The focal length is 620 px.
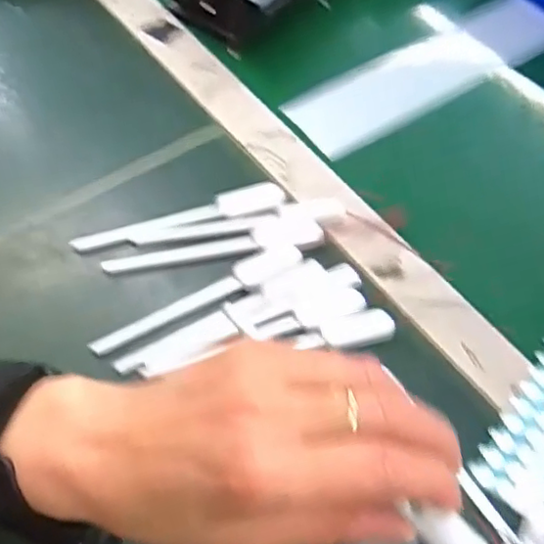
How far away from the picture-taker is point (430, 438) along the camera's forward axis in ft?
0.68

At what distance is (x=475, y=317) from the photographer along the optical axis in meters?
0.40

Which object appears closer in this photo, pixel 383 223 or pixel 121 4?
pixel 383 223

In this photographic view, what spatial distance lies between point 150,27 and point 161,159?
0.14 metres

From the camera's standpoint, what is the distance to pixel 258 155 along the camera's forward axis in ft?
1.58

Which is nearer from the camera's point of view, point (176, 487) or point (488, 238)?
point (176, 487)

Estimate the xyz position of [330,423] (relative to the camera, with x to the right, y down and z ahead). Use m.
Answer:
(0.019, 0.051, 0.200)

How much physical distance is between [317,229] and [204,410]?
0.24m

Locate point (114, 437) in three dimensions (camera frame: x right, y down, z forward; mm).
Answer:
(-58, 62, 223)

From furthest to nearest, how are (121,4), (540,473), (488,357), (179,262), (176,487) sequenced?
(121,4) → (179,262) → (488,357) → (540,473) → (176,487)

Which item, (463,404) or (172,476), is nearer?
(172,476)

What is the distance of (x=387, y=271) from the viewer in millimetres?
420

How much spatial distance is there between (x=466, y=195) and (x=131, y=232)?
0.791 ft

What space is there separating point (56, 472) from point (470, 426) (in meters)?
0.24

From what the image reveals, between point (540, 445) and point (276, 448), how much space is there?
23.1 cm

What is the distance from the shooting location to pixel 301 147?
481 mm

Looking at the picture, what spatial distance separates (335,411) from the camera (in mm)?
204

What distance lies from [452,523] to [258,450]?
82 mm

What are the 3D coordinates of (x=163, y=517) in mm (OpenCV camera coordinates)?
(-38, 85, 205)

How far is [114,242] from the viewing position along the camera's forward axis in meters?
0.43

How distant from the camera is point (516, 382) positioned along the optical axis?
375 millimetres

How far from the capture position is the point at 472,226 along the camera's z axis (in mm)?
447

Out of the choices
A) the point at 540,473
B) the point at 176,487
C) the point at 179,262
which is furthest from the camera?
the point at 179,262
